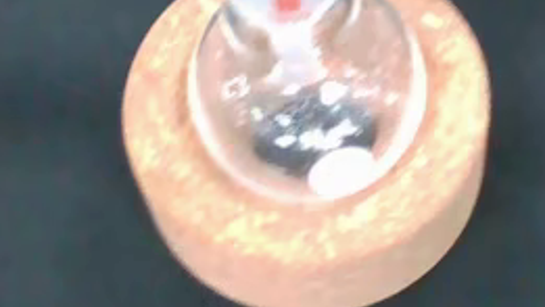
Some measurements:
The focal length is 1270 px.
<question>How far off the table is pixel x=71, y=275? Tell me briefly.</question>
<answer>Pixel x=71, y=275 is 0 cm above the table.</answer>
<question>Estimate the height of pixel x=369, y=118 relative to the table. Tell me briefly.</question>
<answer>Measured up from the table, pixel x=369, y=118 is at 4 cm.</answer>
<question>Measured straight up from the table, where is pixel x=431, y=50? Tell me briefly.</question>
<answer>Relative to the table, the height of pixel x=431, y=50 is 3 cm.</answer>
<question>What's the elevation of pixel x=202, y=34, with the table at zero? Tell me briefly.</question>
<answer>Measured up from the table, pixel x=202, y=34 is at 3 cm.</answer>
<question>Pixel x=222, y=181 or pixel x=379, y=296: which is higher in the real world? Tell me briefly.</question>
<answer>The one that's higher is pixel x=222, y=181.</answer>
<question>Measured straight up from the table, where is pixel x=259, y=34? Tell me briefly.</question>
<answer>Relative to the table, the height of pixel x=259, y=34 is 6 cm.</answer>
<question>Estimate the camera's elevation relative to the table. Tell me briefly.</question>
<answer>The lens's height over the table is 27 cm.</answer>
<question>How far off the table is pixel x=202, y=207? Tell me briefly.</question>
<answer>Measured up from the table, pixel x=202, y=207 is at 3 cm.</answer>
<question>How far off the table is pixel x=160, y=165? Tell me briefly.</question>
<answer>Pixel x=160, y=165 is 3 cm above the table.</answer>
